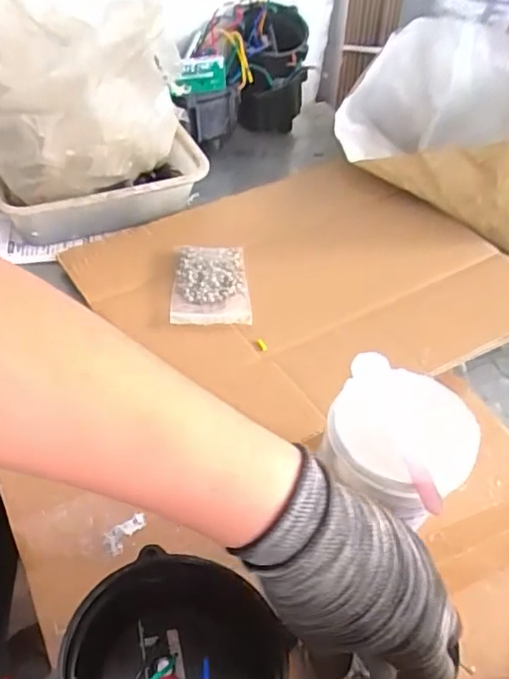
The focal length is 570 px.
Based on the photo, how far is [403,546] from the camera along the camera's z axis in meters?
0.302

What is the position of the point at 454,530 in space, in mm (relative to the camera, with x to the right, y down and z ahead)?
(158, 155, 461)

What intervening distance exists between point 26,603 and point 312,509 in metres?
0.826

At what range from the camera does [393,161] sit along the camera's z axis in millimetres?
718

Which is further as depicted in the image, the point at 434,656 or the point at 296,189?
the point at 296,189

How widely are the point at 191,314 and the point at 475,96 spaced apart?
52.9 cm

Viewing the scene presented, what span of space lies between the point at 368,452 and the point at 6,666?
671 millimetres

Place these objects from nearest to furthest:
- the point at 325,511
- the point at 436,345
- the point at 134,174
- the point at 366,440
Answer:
1. the point at 325,511
2. the point at 366,440
3. the point at 436,345
4. the point at 134,174

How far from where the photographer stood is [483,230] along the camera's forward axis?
733mm

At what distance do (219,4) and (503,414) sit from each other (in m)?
0.630

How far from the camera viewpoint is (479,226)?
73.2 centimetres

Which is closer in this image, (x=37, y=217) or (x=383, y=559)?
(x=383, y=559)

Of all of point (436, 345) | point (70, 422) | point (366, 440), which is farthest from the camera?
point (436, 345)

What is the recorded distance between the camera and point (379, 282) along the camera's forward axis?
0.632 meters

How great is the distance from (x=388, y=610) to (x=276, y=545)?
0.224 feet

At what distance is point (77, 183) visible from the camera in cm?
64.1

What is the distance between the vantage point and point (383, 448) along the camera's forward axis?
15.32 inches

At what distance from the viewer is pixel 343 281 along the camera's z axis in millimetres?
634

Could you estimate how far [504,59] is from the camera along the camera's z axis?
31.83 inches

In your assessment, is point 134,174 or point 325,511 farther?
point 134,174

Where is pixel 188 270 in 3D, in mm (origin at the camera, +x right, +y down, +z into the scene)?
(-73, -69, 616)

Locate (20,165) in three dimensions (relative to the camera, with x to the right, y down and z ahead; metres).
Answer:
(-0.245, -0.177, 0.596)

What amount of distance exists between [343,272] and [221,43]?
39.6cm
